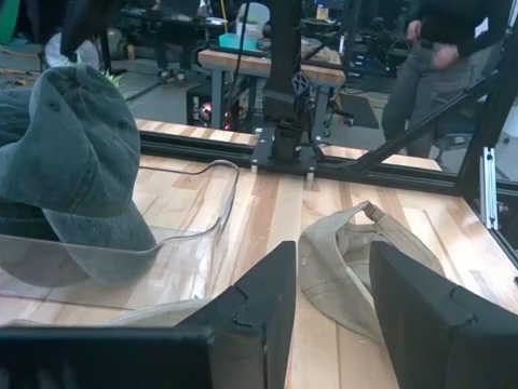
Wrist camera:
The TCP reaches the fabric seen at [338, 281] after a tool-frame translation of 1.0 inches right, 6.1 inches down and 8.8 inches forward.
